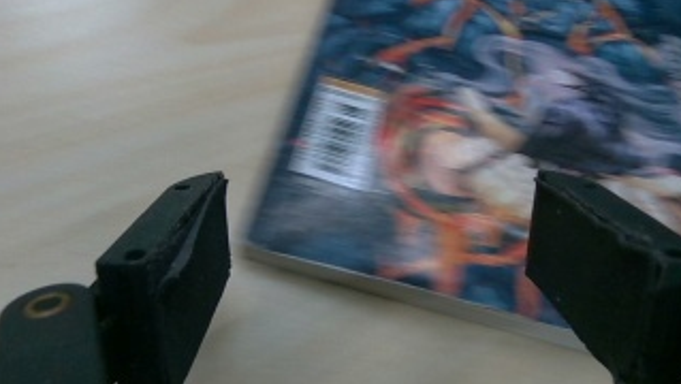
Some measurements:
**Check whether pixel column 109, row 203 lies at a greater depth than the magazine located at column 532, row 92. (Y/N)**
N

**How far apart, point to point, are the magazine located at column 532, row 92 and pixel column 417, row 90? Tell me briefly.**
Roughly 47 millimeters.

**camera to pixel column 235, row 37 distance pls
Answer in a sentence.**
I'd say 170 millimeters.

**Range to pixel column 598, row 73? Tell me briefly.**
Maybe 187 millimeters.

**what depth is pixel column 103, row 141 at
Answer in a sentence.**
Pixel column 103, row 141 sits about 138 millimeters away.

**Along the viewing direction, how far away is pixel column 417, row 90? Answer in a sentence.**
I'd say 165 millimeters.

